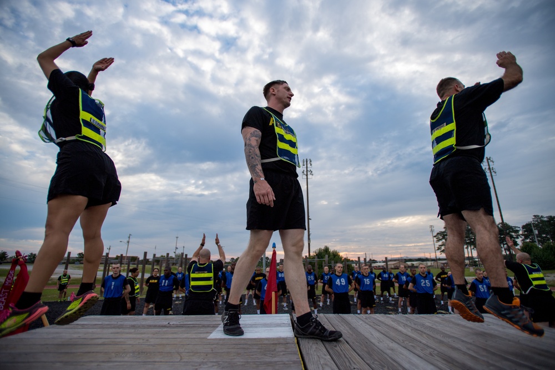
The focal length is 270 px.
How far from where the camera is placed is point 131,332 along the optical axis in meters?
2.05

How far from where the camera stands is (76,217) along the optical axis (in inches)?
82.2

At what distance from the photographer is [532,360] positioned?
153 centimetres

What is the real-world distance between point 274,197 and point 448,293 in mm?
13321

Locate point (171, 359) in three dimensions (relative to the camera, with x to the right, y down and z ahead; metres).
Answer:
(-0.58, 0.95, 1.47)

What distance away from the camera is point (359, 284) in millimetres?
12727

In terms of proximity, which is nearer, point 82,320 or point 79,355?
point 79,355

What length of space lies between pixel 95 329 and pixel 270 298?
3839 mm

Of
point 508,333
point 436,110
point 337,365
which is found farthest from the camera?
point 436,110

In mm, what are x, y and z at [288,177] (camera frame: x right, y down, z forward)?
(100, -66, 2479)

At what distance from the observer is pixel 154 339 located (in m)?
1.84

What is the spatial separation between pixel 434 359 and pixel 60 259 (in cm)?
264

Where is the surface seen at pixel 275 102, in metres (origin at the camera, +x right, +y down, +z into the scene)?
(-0.03, -0.88, 2.87)

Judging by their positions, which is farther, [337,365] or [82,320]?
[82,320]

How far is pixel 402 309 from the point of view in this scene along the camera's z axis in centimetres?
1481

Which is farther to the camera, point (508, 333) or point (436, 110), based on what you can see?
point (436, 110)

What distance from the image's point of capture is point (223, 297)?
20.6 metres

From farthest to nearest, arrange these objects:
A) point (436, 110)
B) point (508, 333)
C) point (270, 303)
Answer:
1. point (270, 303)
2. point (436, 110)
3. point (508, 333)

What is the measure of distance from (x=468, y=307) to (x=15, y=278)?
539 centimetres

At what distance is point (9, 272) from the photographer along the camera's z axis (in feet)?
11.2

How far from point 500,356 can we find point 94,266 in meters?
3.11

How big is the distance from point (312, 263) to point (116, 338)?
36.3m

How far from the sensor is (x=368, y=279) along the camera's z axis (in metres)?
12.4
